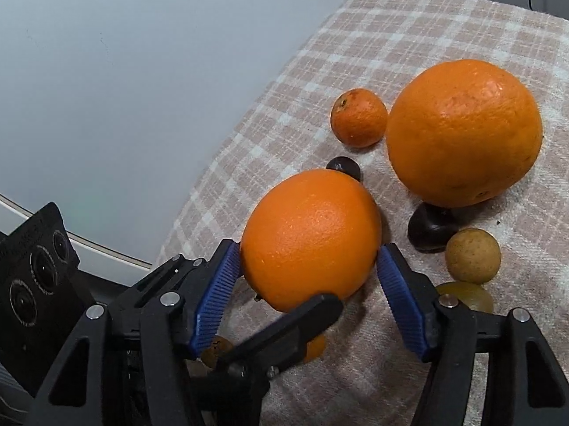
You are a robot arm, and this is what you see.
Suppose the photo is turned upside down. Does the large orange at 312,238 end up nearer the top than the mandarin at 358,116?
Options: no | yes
yes
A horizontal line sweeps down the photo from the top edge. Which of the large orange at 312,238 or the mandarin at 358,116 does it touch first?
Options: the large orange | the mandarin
the mandarin
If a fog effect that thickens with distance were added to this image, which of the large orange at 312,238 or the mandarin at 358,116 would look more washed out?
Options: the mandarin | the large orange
the mandarin
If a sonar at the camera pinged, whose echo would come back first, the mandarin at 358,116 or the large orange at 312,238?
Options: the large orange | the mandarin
the large orange
